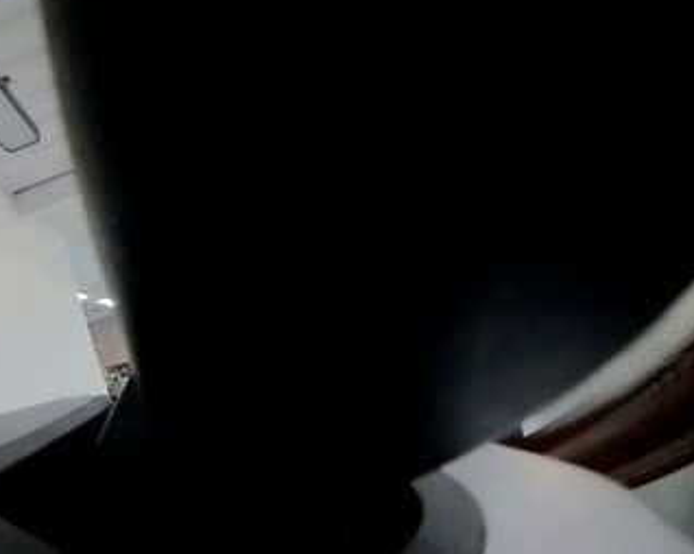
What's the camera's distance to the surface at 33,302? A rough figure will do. 160 centimetres.
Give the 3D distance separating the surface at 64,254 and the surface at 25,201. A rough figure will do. The distance is about 94 centimetres.
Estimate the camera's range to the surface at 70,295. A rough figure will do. 232 centimetres or so.
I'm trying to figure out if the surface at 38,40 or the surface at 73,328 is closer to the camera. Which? The nearer one is the surface at 38,40.
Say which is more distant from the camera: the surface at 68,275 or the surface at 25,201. It's the surface at 68,275.
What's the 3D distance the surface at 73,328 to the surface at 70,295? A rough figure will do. The distance is about 37 centimetres.
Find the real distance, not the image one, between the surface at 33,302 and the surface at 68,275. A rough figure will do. Looks like 96 centimetres.
